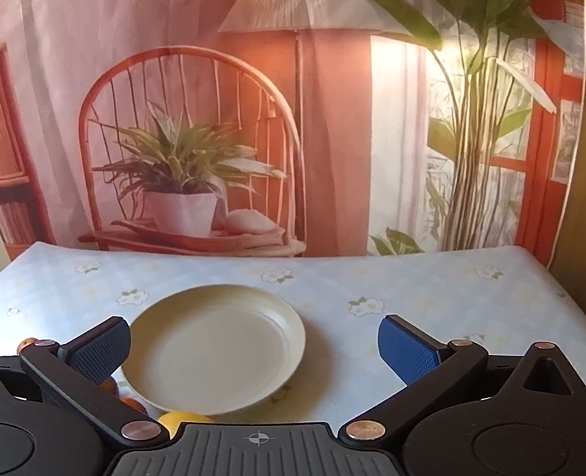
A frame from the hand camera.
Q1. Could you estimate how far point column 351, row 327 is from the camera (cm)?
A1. 42.8 cm

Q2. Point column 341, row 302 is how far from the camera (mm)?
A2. 470 mm

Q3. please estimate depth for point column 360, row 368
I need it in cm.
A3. 37.2 cm

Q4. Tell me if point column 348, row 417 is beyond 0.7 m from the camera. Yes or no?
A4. no

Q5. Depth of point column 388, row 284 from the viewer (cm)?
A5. 49.6 cm

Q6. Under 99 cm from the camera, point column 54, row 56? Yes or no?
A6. yes

